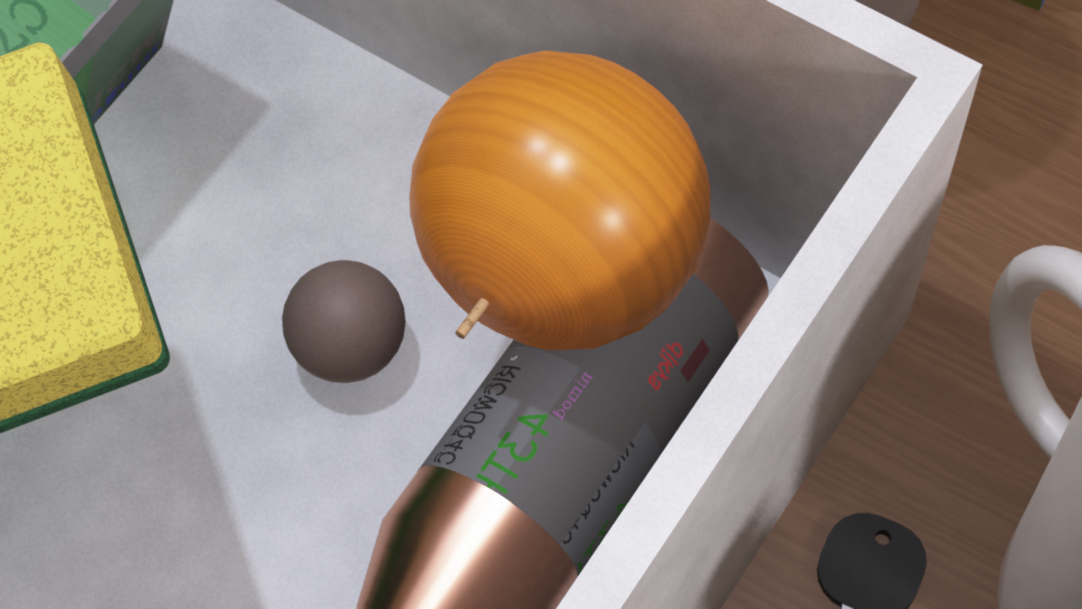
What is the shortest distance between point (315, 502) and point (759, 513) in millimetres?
116

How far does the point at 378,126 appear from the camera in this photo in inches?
22.82

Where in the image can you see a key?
[871,564]

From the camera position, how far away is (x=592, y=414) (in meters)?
0.49

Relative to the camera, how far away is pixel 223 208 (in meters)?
0.57

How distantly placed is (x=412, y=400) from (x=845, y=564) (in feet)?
0.39

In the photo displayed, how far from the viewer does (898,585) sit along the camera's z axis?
0.51 meters

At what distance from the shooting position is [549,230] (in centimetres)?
44.3

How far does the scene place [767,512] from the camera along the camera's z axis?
501 millimetres

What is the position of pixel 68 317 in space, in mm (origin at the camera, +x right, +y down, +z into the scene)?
(-97, 3, 424)

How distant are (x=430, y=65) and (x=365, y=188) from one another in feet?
0.13

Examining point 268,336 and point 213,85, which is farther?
point 213,85

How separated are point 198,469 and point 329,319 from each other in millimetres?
55

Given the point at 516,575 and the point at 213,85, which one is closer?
the point at 516,575

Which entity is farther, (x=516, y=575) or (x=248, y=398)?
(x=248, y=398)

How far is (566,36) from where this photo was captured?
1.699ft

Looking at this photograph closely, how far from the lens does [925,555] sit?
0.52m

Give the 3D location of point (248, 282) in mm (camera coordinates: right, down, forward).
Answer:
(-79, -6, 558)
